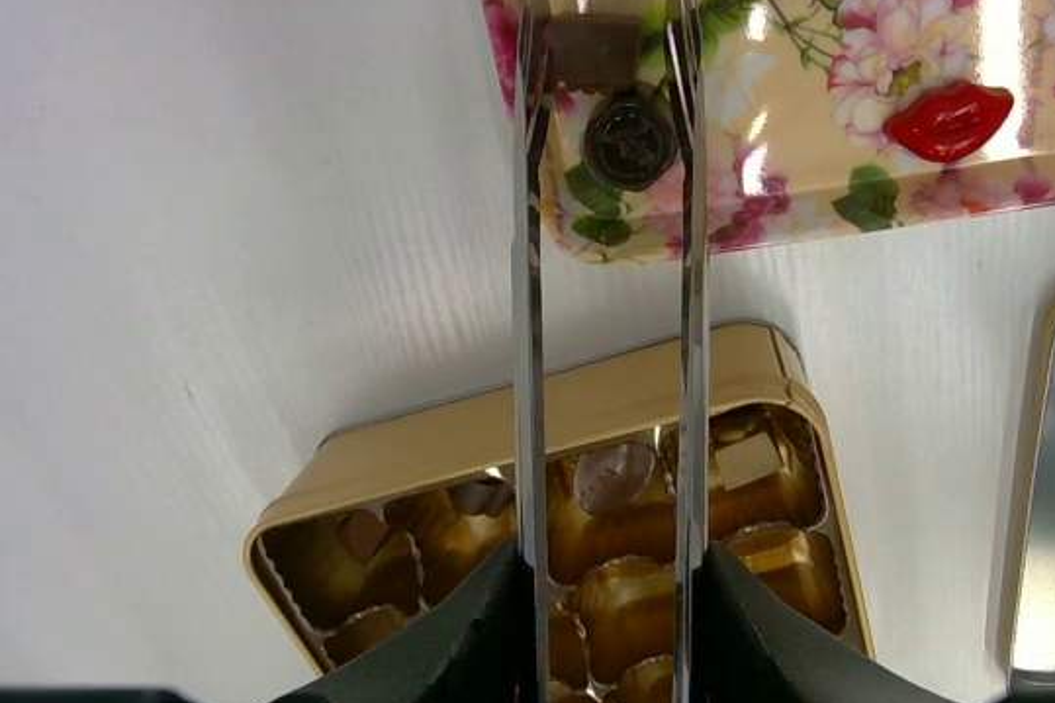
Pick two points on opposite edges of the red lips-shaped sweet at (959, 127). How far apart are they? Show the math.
Real span ~ 2.0 cm
Edge pixels: (932, 90), (976, 150)
Span in pixels = sqrt((976 - 932)**2 + (150 - 90)**2) = 74 px
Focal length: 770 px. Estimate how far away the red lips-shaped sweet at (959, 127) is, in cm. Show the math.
Distance from the camera = focal length * real span / span in pixels = 770 * 2.0 / 74 = 20.8 cm
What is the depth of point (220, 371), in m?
0.267
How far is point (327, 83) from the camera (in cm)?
21.8
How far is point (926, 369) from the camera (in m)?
0.252
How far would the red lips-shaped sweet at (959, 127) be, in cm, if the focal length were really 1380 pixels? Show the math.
Distance from the camera = focal length * real span / span in pixels = 1380 * 2.0 / 74 = 37.3 cm
